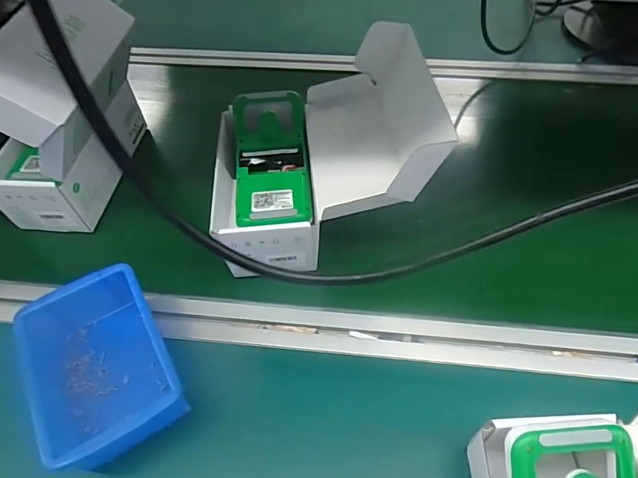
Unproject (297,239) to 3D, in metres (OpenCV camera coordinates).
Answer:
(-0.019, 0.001, 0.405)

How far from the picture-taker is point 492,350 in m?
0.409

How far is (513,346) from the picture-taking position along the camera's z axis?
414 millimetres

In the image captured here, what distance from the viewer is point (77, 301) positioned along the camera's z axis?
1.295 ft

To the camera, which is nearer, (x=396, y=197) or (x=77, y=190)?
(x=396, y=197)

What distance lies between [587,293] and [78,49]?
44.24 inches

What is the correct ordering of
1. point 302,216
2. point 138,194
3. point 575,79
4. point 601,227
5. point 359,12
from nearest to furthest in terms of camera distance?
point 302,216 < point 138,194 < point 575,79 < point 359,12 < point 601,227

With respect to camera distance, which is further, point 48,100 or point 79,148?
point 79,148

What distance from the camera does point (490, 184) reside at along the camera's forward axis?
78.7 cm

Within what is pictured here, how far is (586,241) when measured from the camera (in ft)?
3.451

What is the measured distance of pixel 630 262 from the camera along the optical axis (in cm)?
100.0

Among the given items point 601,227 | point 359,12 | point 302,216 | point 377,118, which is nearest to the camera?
point 302,216

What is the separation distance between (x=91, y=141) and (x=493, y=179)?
24.83 inches

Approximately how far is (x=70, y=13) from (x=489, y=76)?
21.22 inches

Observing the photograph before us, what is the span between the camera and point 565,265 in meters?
1.078

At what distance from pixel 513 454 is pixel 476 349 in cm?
15.2

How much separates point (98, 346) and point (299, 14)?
55.1cm

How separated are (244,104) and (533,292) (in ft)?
3.075

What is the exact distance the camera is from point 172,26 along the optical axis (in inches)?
28.38

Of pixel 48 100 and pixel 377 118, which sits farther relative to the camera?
pixel 377 118

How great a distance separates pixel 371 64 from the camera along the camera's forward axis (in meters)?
0.467

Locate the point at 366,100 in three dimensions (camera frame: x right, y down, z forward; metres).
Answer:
(0.052, -0.150, 0.477)

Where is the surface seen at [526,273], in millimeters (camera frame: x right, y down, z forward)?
(537, 90, 1119)
